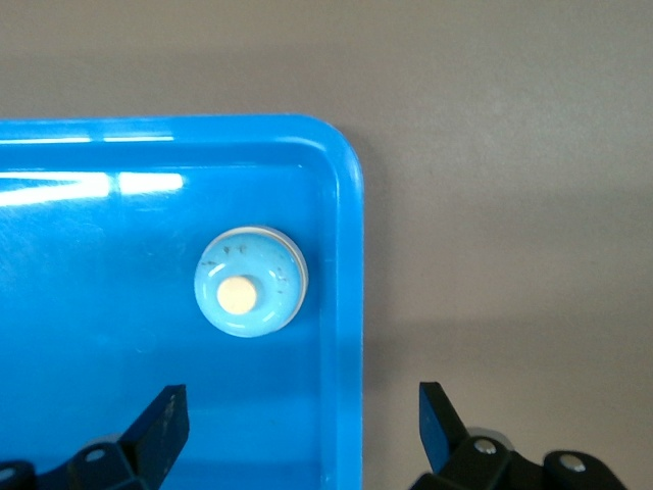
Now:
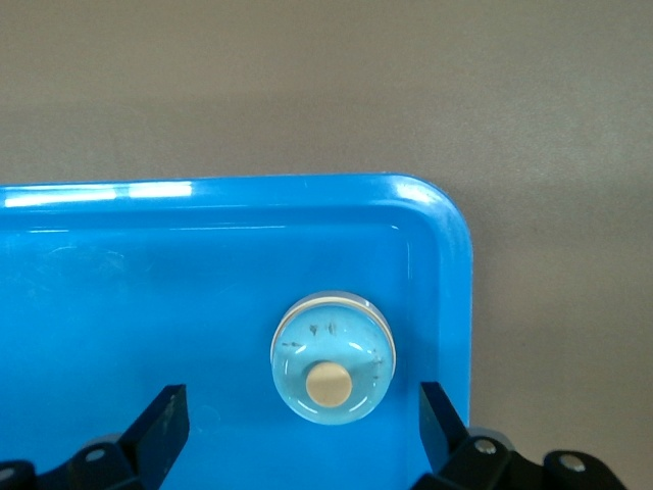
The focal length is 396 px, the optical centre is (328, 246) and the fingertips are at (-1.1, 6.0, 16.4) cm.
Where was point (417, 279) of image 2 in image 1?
[322, 212]
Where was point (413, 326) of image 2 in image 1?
[320, 254]
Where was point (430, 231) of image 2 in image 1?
[329, 167]
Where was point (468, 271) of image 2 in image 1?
[360, 201]
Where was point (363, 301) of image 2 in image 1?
[277, 232]
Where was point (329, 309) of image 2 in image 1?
[243, 235]
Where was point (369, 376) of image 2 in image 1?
[274, 290]
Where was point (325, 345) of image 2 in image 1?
[236, 263]
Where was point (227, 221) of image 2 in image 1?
[171, 160]
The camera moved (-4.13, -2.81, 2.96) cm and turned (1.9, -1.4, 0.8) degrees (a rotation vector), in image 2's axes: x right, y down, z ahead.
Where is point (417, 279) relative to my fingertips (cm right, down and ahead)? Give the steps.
Same point in image 1: (322, 212)
Lens distortion: small
With the camera's turn undone = (322, 212) rotated by (-1.9, 1.4, -0.8) degrees = (331, 225)
Shift in x = 331 − 417 = -86 px
Pixels from centre = 331 − 328 = 3 px
Depth = (focal length × move right − pixels from centre × move ahead) ÷ shift = (396 × (-4.13) − 3 × 2.96) ÷ (-86) = (-1635.48 − 8.88) ÷ (-86) = -1644.36 ÷ (-86) = 19.1 cm
Right of the camera = (x − centre x) × depth ÷ focal length = (417 − 328) × 19.1 ÷ 396 = 4.3 cm
Down from the camera = (y − centre y) × depth ÷ focal length = (279 − 246) × 19.1 ÷ 396 = 1.6 cm
Offset = (right, down, depth) − fingertips = (4.3, 1.6, 19.1) − (-1.1, 6.0, 16.4) = (5.4, -4.4, 2.7) cm
Between the fingers? no
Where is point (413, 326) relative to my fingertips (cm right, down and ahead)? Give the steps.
Same point in image 1: (320, 254)
Lens distortion: small
With the camera's turn undone = (320, 254) rotated by (-1.9, 1.4, -0.8) degrees = (330, 267)
Shift in x = 330 − 413 = -83 px
Pixels from centre = 330 − 328 = 2 px
Depth = (focal length × move right − pixels from centre × move ahead) ÷ shift = (396 × (-4.13) − 2 × 2.96) ÷ (-83) = (-1635.48 − 5.92) ÷ (-83) = -1641.4 ÷ (-83) = 19.8 cm
Right of the camera = (x − centre x) × depth ÷ focal length = (413 − 328) × 19.8 ÷ 396 = 4.2 cm
Down from the camera = (y − centre y) × depth ÷ focal length = (326 − 246) × 19.8 ÷ 396 = 4.0 cm
Offset = (right, down, depth) − fingertips = (4.2, 4.0, 19.8) − (-1.1, 6.0, 16.4) = (5.3, -2.0, 3.4) cm
Between the fingers? no
